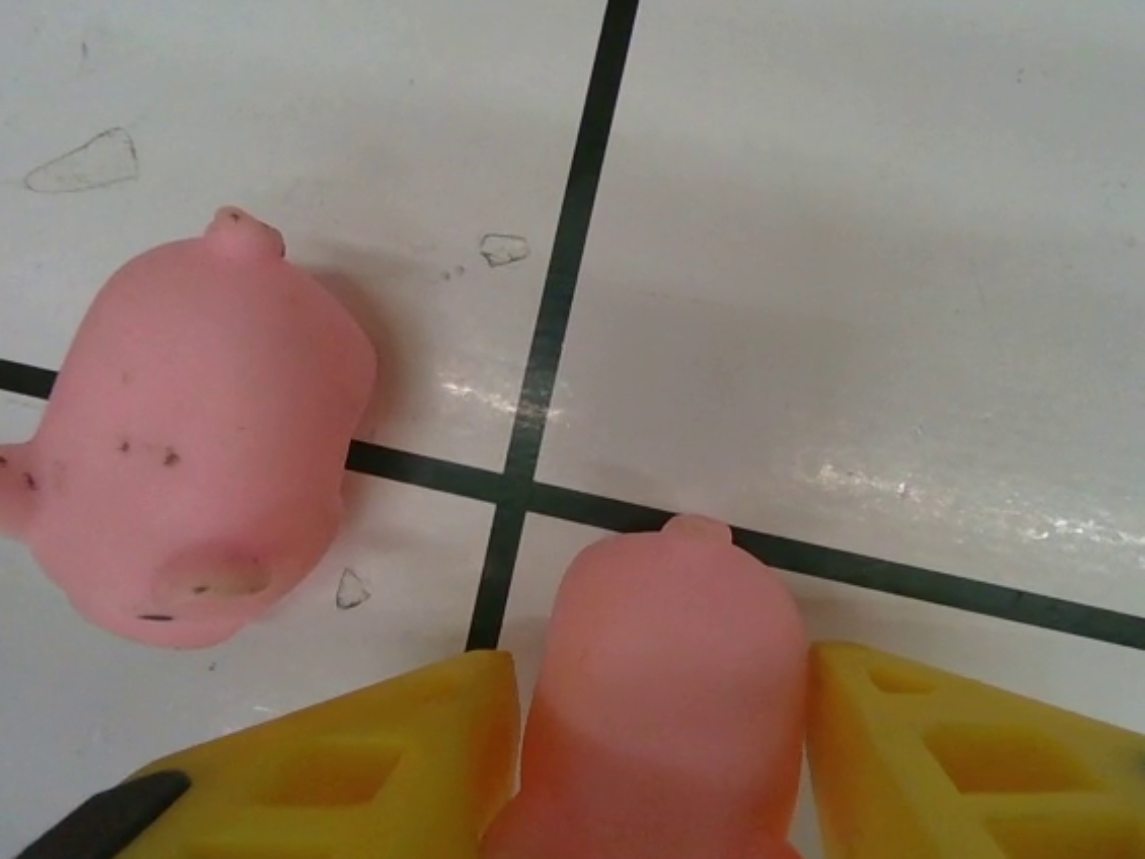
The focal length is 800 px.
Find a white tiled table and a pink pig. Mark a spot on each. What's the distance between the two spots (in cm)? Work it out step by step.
White tiled table: at (906, 205), depth ≈ 10.1 cm
Pink pig: at (659, 661), depth ≈ 7.9 cm
Gap in the image plane ≈ 5.9 cm
Depth gap = 10.1 - 7.9 = 2.2 cm
Distance = sqrt(gap in the image plane^2 + depth gap^2) = sqrt(5.9^2 + 2.2^2) = 6.3 cm
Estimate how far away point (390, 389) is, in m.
0.10
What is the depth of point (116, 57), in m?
0.10
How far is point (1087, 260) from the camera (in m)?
0.10
